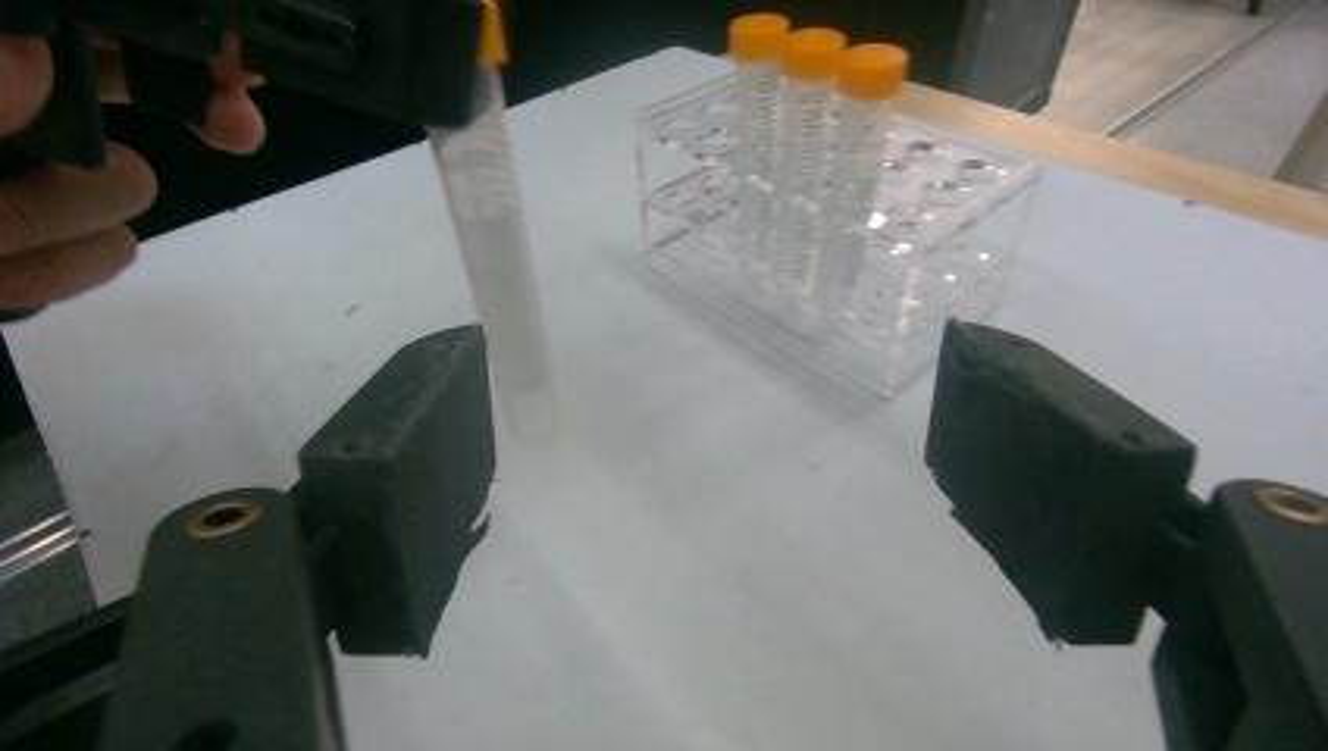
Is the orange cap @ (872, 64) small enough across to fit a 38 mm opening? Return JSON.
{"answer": true}

